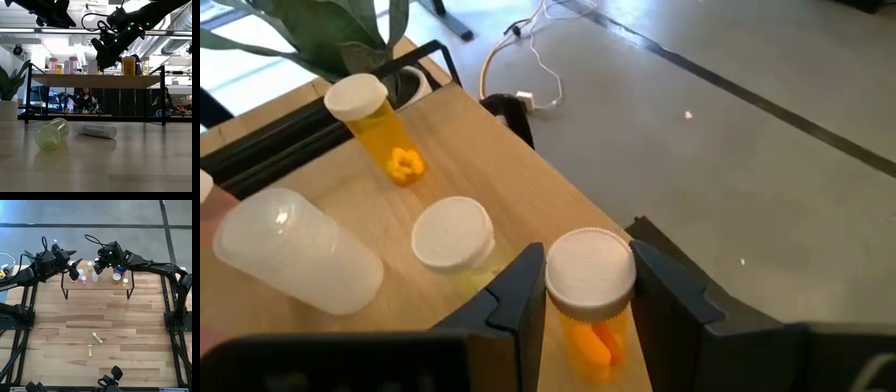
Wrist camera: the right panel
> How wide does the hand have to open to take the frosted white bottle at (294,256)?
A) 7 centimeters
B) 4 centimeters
B
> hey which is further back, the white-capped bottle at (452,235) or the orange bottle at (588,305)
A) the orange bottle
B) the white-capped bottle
B
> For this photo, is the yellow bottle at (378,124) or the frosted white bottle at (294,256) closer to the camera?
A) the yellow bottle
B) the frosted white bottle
B
